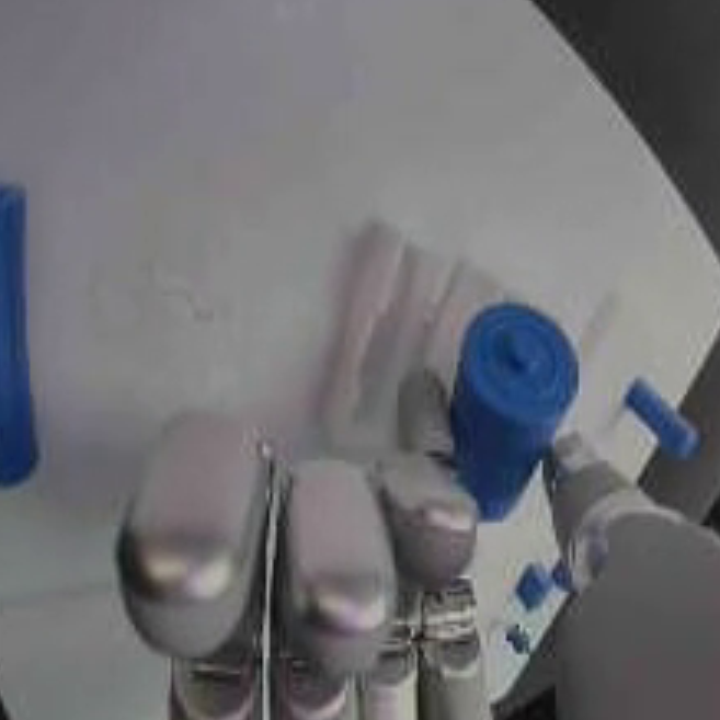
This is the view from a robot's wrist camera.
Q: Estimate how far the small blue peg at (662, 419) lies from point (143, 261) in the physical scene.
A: Approximately 22.3 cm.
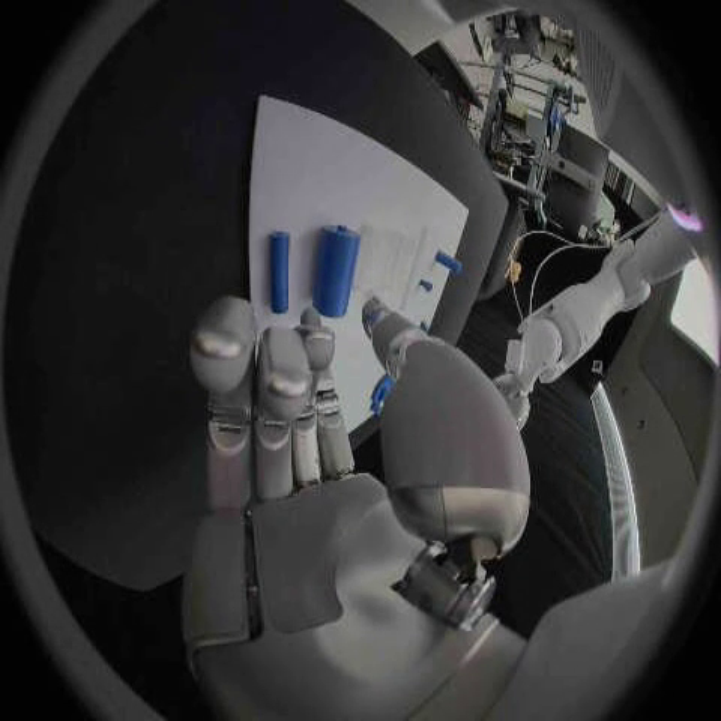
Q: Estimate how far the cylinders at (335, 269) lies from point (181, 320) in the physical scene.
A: Approximately 12.4 cm.
